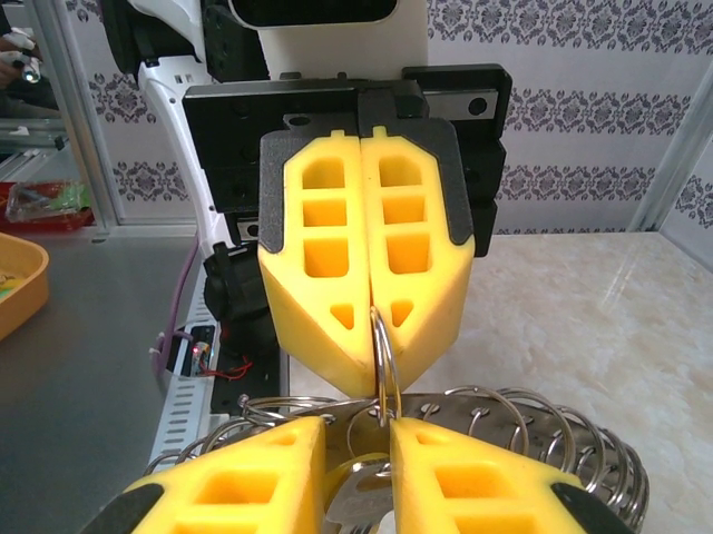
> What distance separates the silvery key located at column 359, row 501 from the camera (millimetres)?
117 mm, roughly.
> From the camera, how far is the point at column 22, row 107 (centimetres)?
It's roughly 115.3 cm from the lens.
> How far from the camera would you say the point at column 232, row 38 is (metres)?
Somewhere near 0.237 m.
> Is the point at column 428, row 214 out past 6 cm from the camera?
yes
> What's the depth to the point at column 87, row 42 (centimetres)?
It's roughly 59.1 cm from the lens.
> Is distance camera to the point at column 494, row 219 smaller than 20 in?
yes
